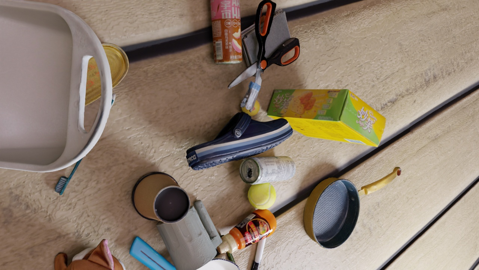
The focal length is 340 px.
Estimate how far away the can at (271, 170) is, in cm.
77.2
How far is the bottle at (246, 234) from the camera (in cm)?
77.2
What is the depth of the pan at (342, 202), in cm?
98.2
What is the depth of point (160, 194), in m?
0.57
